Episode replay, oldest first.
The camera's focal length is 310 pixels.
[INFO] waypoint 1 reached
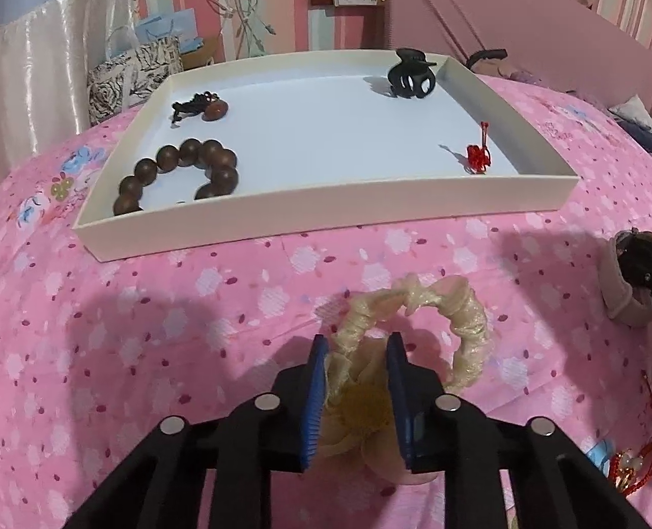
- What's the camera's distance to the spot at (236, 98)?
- 290 mm.
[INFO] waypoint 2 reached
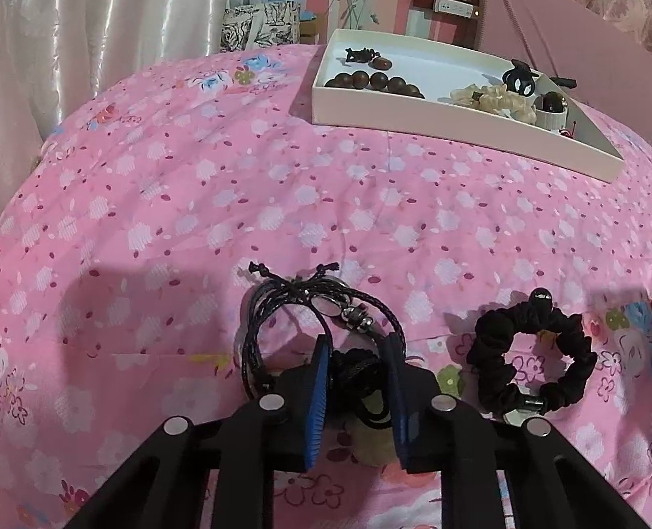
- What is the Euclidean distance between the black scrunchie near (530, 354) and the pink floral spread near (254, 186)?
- 189 mm.
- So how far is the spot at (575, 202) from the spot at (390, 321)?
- 211 mm.
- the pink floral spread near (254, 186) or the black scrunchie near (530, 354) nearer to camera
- The black scrunchie.
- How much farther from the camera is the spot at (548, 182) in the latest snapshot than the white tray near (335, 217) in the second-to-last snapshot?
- 47 mm.
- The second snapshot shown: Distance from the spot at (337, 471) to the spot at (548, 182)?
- 270 mm.
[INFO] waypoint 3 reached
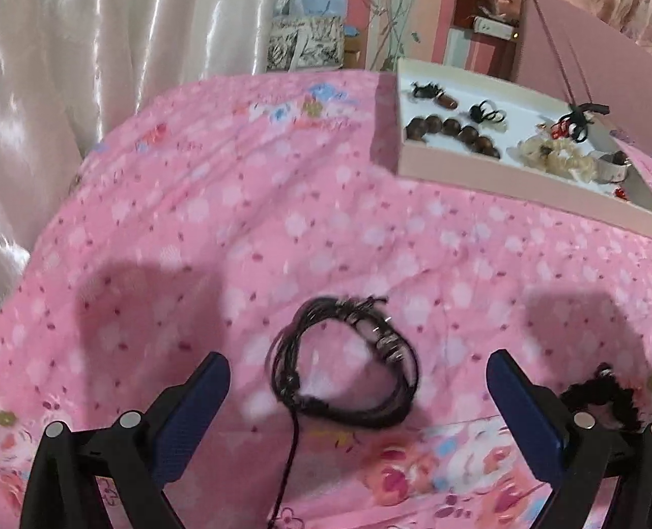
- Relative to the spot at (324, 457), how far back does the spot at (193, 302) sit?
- 44 mm.
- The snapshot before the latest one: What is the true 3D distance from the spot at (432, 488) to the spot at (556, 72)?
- 1410 mm.
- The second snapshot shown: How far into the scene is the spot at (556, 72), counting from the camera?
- 819 mm.
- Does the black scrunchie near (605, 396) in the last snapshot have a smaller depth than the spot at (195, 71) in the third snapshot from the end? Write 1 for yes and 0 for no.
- 1
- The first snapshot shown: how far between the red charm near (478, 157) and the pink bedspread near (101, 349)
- 274 mm.
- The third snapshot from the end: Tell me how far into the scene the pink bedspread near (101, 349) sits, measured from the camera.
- 134 mm.
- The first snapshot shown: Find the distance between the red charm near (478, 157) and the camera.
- 203 mm.
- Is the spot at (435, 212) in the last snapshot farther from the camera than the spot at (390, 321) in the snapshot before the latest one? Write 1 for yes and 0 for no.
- 1
